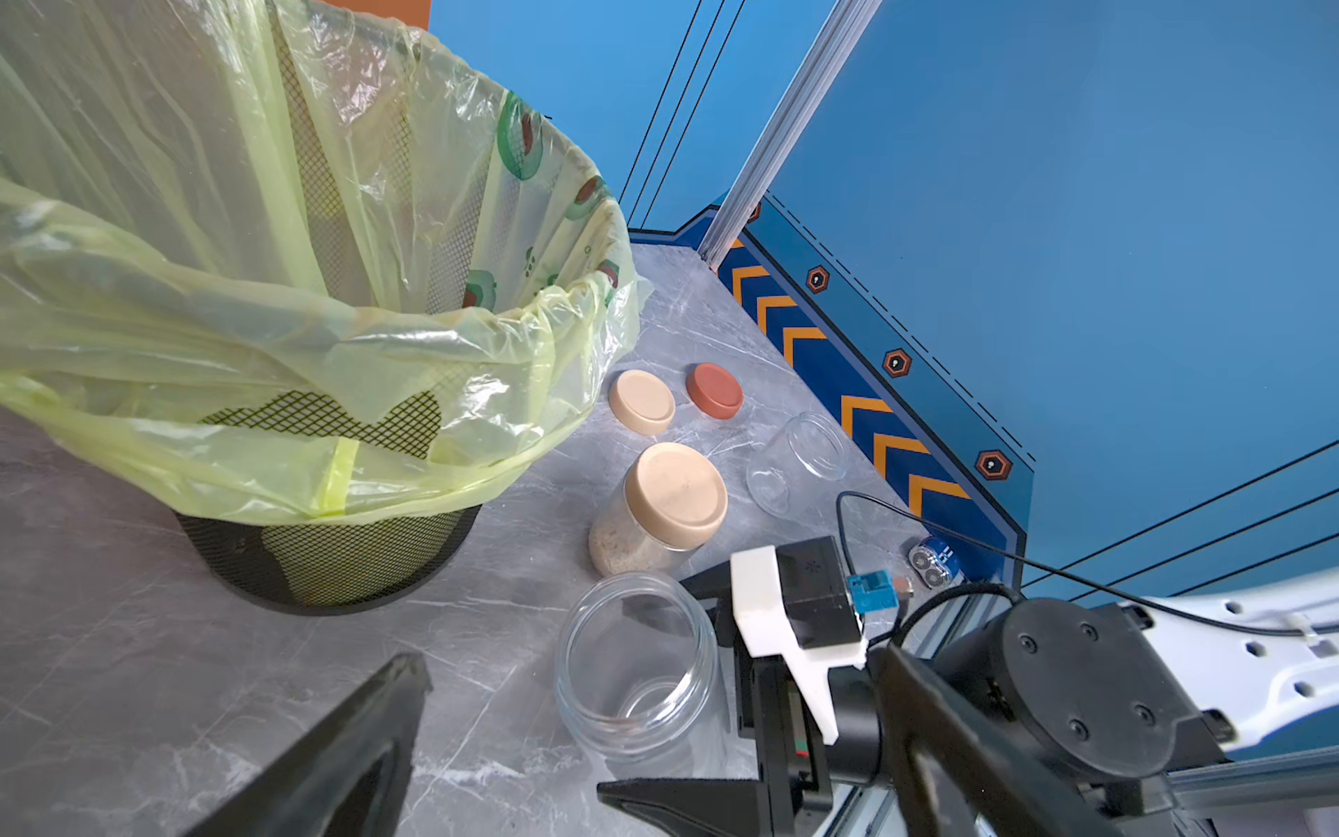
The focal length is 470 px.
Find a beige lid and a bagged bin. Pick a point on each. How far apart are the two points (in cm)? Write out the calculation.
Beige lid: pixel (676, 495), depth ~ 35.9 cm
Bagged bin: pixel (356, 280), depth ~ 31.0 cm
Gap across the image ~ 25.6 cm
Depth gap = 35.9 - 31.0 = 4.9 cm
Total distance = sqrt(gap across the image**2 + depth gap**2) = sqrt(25.6**2 + 4.9**2) = 26.1 cm
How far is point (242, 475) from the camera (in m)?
0.151
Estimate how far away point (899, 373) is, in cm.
77.8
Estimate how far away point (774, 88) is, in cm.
77.6
